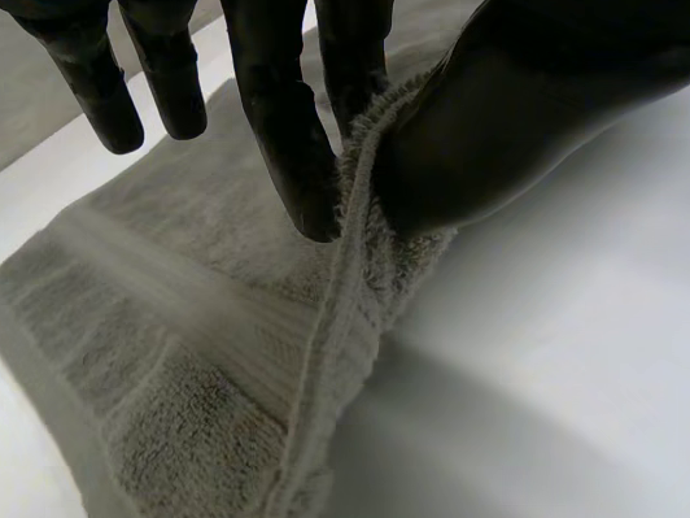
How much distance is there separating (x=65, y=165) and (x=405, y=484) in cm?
50.2

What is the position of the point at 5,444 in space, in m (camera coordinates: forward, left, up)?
(0.259, 0.179, -0.098)

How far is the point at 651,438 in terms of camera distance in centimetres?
18.8

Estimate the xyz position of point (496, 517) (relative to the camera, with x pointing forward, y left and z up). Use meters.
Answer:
(0.181, -0.055, -0.094)

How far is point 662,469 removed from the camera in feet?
0.591

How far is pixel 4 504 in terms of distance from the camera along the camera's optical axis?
0.234 meters

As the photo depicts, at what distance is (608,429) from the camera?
0.194 meters

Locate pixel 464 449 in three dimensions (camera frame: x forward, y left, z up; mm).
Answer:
(200, -48, -76)

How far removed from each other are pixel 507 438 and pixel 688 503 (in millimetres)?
61

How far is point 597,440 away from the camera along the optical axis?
0.629ft

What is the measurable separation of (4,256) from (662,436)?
1.543ft

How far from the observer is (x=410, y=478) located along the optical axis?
0.197 m

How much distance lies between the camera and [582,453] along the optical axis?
0.622 feet

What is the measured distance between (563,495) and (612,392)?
48 millimetres

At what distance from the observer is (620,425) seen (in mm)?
194

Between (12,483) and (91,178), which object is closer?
(12,483)

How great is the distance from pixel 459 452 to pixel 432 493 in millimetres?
20

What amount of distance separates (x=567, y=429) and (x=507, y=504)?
0.039 meters

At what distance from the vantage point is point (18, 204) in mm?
504
